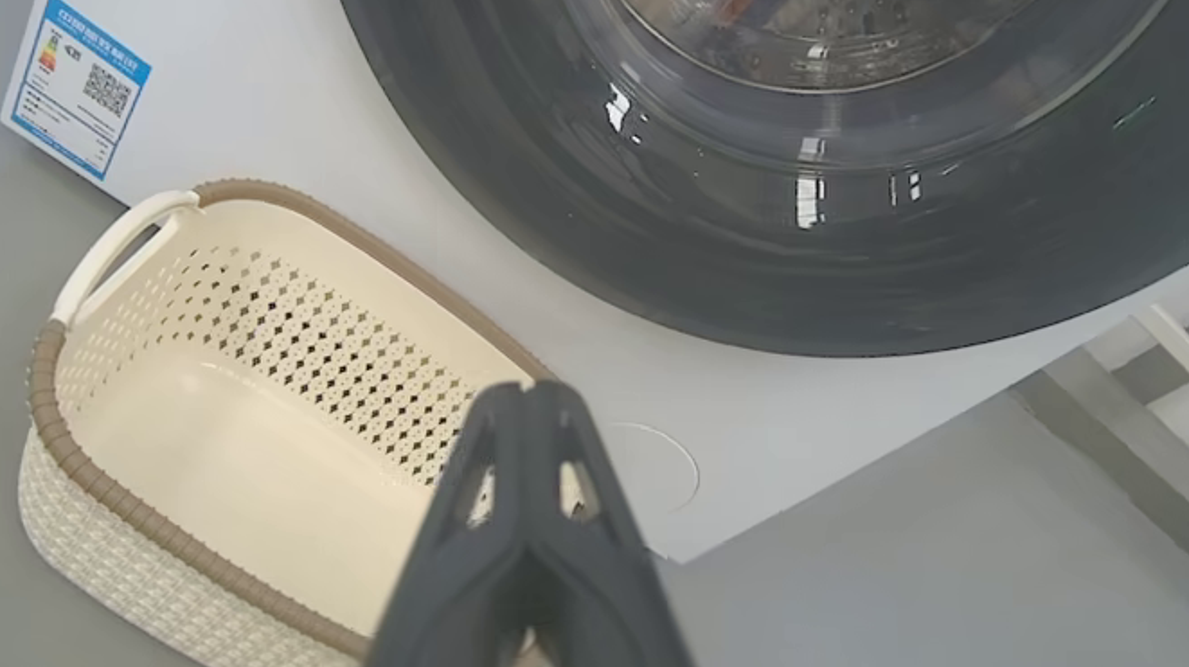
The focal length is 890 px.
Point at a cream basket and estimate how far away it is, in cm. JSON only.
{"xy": [268, 365], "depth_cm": 57.0}
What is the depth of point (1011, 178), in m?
0.417
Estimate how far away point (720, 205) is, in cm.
45.6
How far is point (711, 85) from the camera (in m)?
0.462
